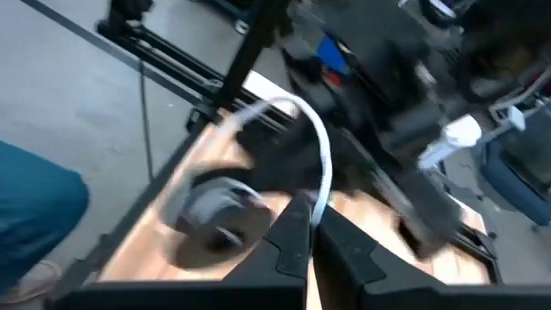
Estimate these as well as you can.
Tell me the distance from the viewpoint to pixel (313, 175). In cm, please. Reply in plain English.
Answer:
The distance from the camera to pixel (313, 175) is 21.0 centimetres.
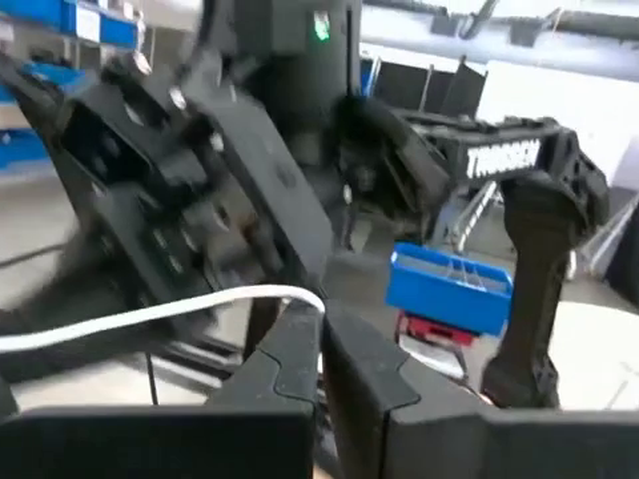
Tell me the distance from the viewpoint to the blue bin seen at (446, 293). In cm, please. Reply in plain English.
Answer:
The distance from the camera to the blue bin seen at (446, 293) is 196.9 centimetres.
